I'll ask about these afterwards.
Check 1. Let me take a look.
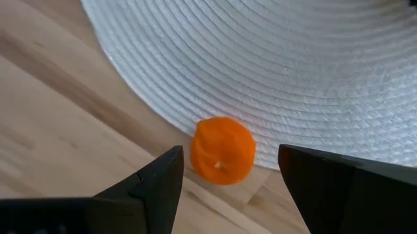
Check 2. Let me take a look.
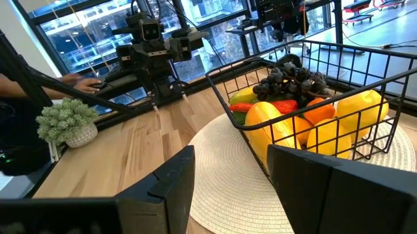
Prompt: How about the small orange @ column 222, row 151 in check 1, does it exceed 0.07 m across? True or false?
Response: false

